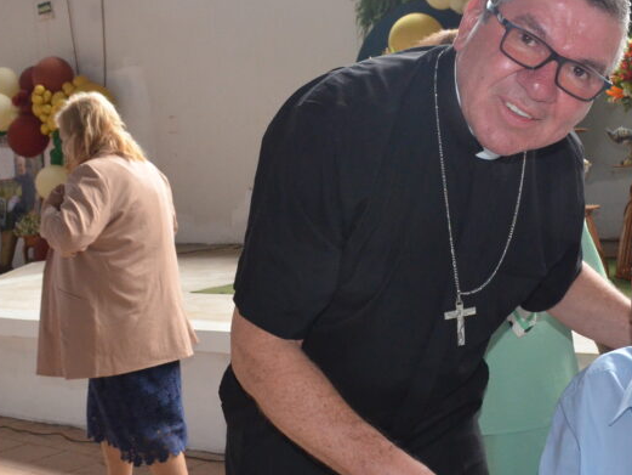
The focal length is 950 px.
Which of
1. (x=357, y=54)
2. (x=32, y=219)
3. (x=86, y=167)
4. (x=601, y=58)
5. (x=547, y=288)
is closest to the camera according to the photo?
(x=601, y=58)

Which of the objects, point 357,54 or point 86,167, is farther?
point 357,54

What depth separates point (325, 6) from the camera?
8.29 m

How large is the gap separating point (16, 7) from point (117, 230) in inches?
333

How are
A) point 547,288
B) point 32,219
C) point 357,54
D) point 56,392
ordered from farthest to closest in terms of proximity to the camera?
point 32,219, point 357,54, point 56,392, point 547,288

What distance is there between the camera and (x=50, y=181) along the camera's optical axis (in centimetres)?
889

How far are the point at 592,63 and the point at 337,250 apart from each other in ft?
1.39

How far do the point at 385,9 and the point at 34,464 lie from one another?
428 centimetres

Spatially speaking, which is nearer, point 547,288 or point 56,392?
point 547,288

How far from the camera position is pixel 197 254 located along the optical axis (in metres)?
8.74

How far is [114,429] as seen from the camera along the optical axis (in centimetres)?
328

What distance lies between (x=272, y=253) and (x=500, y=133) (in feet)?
1.17

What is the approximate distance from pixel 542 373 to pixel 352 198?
2.65 ft

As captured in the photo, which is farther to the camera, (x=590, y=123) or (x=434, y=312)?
(x=590, y=123)

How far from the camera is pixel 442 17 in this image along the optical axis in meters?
6.23

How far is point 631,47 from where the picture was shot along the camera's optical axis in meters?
4.10

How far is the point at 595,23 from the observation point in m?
1.23

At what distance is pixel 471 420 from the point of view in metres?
1.64

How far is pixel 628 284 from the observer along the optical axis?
446 cm

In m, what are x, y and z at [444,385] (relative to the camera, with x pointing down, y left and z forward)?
(0.24, -0.21, 1.52)

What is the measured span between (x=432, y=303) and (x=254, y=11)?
7734 mm

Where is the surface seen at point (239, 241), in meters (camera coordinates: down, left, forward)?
(0.04, 0.74, 9.37)

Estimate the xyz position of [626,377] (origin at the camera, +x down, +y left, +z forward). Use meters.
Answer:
(0.21, -0.48, 1.43)
